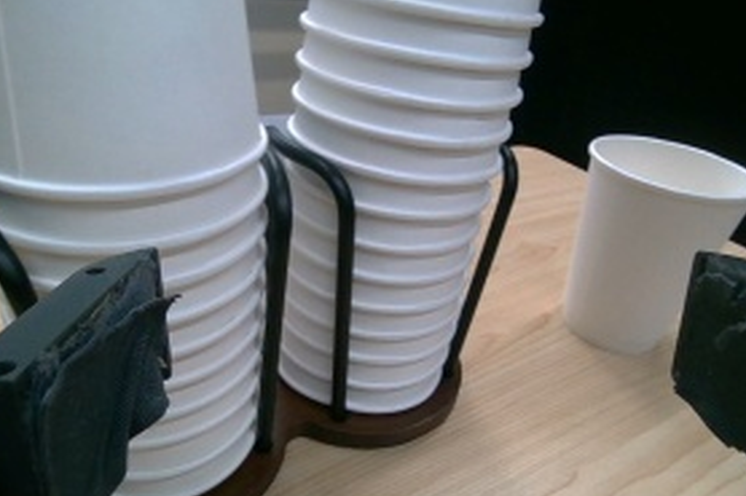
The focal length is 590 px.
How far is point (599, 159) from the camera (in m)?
0.308
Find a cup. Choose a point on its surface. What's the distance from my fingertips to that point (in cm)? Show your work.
Where the fingertips would meet: pixel (411, 306), depth: about 11.4 cm
Cup: pixel (669, 199), depth: about 28.5 cm
Ahead = object depth - fingertip depth = 28.5 - 11.4 = 17.1 cm
Right of the fingertips: about 14.1 cm
Down from the fingertips: about -4.1 cm
Total distance = sqrt(ahead^2 + right^2 + down^2) = sqrt(17.1^2 + 14.1^2 + (-4.1)^2) = 22.5 cm
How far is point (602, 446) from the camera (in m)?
0.281
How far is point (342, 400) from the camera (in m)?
0.256
